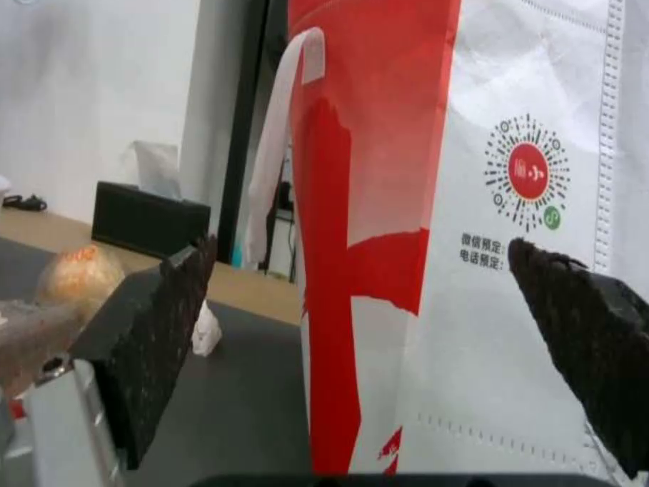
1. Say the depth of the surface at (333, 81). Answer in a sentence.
The photo places the surface at (333, 81) at a depth of 220 millimeters.
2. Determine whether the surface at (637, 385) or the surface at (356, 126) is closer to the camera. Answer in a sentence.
Comparing how far the surface at (637, 385) and the surface at (356, 126) are from the camera, the nearer is the surface at (637, 385).
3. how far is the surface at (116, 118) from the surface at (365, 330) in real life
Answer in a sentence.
distance from the surface at (365, 330) to the surface at (116, 118) is roughly 901 millimeters
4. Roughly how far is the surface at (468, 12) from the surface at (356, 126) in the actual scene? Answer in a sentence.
The direct distance between the surface at (468, 12) and the surface at (356, 126) works out to 72 millimeters.
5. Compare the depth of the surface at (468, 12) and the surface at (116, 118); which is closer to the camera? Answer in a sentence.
Looking at the surface at (468, 12) and the surface at (116, 118), the camera sits closer to the surface at (468, 12).
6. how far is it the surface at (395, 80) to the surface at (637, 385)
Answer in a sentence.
The Euclidean distance from the surface at (395, 80) to the surface at (637, 385) measures 150 millimeters.
